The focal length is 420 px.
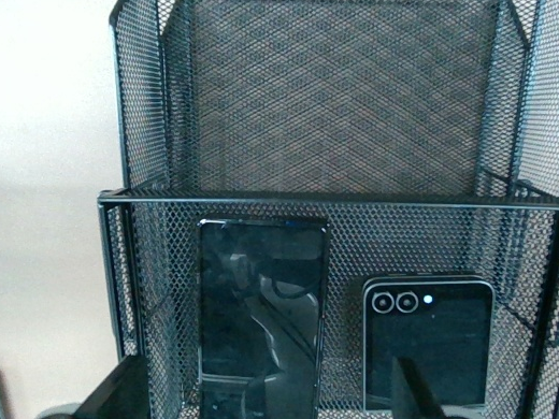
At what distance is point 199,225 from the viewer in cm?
22.8

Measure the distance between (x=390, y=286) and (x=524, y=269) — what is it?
0.100 metres

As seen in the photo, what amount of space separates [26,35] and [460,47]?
0.343 meters

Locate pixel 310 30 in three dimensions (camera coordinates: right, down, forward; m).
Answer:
(0.024, -0.139, 0.324)

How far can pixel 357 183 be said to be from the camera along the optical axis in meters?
0.351

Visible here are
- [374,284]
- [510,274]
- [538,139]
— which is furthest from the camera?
[510,274]

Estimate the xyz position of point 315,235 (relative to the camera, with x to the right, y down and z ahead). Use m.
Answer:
(0.020, 0.014, 0.224)

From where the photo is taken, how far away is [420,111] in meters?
0.334

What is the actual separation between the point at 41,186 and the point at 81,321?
130mm

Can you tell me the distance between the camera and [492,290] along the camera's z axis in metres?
0.220

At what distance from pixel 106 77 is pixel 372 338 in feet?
0.935

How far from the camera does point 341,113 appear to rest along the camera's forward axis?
13.32 inches

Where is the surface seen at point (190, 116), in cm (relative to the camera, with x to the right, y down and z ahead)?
(-7.1, -7.4, 33.9)

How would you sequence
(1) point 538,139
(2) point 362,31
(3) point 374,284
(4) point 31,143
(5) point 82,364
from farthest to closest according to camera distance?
(5) point 82,364, (4) point 31,143, (2) point 362,31, (1) point 538,139, (3) point 374,284

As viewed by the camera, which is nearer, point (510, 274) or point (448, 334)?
point (448, 334)

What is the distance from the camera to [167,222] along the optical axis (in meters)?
0.248

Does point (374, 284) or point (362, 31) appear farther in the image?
point (362, 31)

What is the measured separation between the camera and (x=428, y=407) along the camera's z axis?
113 mm

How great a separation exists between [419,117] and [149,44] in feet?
0.689

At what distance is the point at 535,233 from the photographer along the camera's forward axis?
9.41 inches

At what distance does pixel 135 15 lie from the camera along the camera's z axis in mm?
235

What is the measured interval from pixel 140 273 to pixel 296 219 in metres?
0.097
